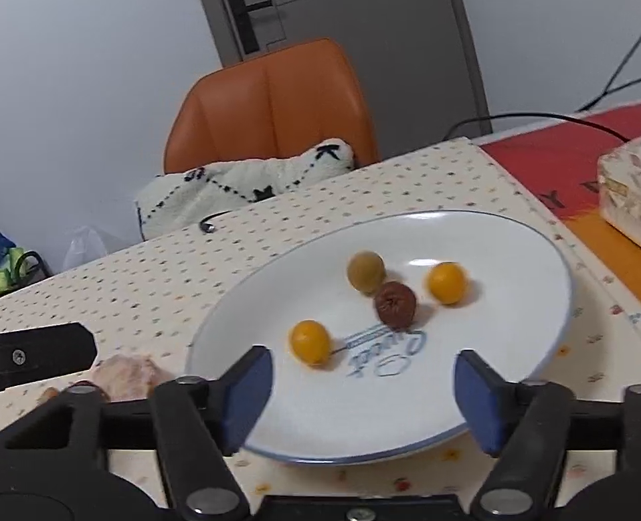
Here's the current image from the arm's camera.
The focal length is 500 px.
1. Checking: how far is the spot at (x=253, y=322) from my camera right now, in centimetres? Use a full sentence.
In camera coordinates, the spot at (x=253, y=322) has a depth of 30.6 cm.
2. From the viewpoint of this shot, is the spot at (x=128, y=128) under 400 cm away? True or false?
True
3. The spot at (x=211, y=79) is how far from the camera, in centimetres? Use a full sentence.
The camera sees the spot at (x=211, y=79) at a depth of 103.4 cm.
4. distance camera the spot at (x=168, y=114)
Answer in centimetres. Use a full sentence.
The spot at (x=168, y=114) has a depth from the camera of 168.4 cm.
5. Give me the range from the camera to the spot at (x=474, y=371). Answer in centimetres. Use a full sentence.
The spot at (x=474, y=371) lies at roughly 10.8 cm from the camera.
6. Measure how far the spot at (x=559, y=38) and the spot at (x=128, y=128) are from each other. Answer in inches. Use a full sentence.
The straight-line distance between the spot at (x=559, y=38) and the spot at (x=128, y=128) is 57.0 in.
